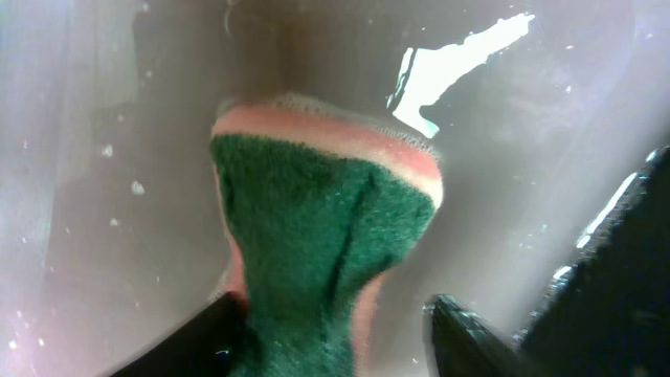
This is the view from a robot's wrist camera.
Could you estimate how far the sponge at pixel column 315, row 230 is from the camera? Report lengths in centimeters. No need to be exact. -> 7
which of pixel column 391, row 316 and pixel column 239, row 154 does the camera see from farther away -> pixel column 391, row 316
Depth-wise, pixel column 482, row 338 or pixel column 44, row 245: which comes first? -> pixel column 482, row 338
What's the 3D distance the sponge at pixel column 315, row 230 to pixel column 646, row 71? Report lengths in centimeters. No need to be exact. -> 9
